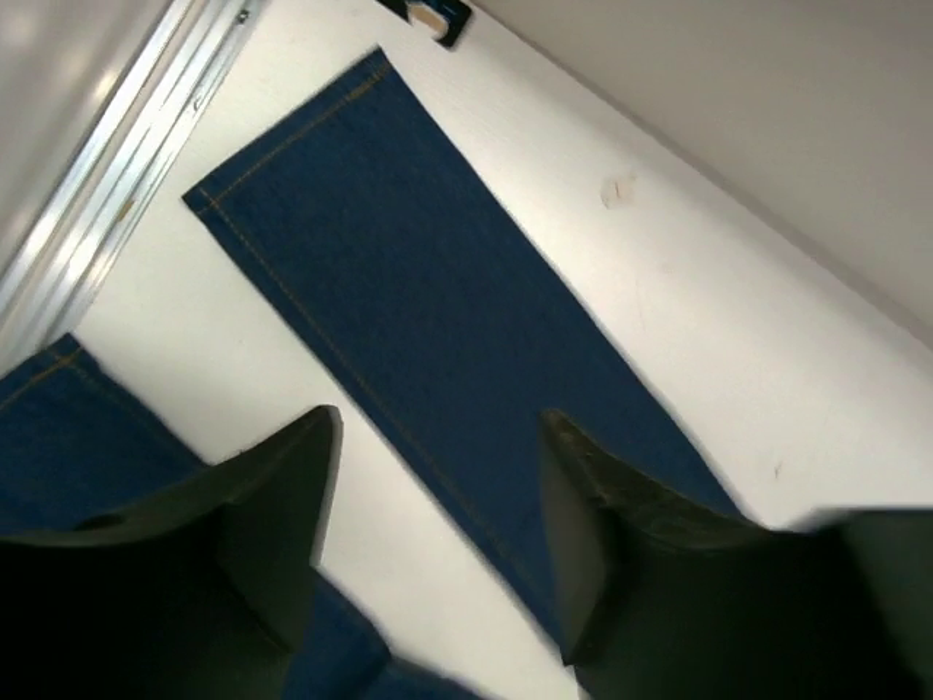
| fingers to the denim located at [352, 212] forward along the tool axis | 9.1 inches |
| end effector lateral offset to the denim located at [352, 212] | 2.6 inches left |
